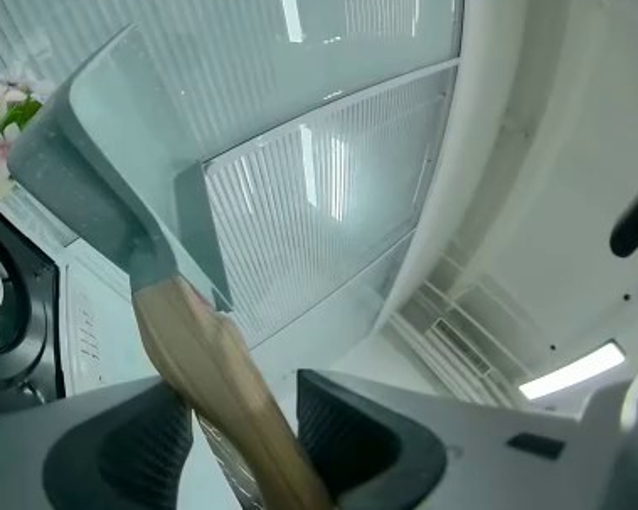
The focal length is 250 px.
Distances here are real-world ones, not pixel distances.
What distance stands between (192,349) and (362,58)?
83.9 centimetres

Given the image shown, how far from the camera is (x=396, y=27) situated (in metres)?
0.644

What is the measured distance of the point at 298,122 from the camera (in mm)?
632

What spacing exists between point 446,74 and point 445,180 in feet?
2.438

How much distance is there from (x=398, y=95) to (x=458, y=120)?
63.6 cm

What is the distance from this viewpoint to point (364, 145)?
0.901 m

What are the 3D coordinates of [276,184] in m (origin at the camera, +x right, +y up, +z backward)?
(-0.118, 0.209, -0.725)

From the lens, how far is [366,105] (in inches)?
30.55

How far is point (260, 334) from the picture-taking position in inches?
50.97

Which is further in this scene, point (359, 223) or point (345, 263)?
point (345, 263)

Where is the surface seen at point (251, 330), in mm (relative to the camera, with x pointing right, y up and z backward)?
(-323, -383, -1210)

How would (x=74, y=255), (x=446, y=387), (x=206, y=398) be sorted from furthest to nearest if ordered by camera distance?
(x=446, y=387) → (x=74, y=255) → (x=206, y=398)

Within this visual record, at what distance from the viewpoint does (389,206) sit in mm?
1370

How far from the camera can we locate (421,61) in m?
0.820

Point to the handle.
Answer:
(216,381)

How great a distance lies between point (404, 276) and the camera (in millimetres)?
2510

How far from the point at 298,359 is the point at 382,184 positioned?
63.75 inches

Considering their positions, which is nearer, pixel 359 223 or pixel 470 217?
pixel 359 223
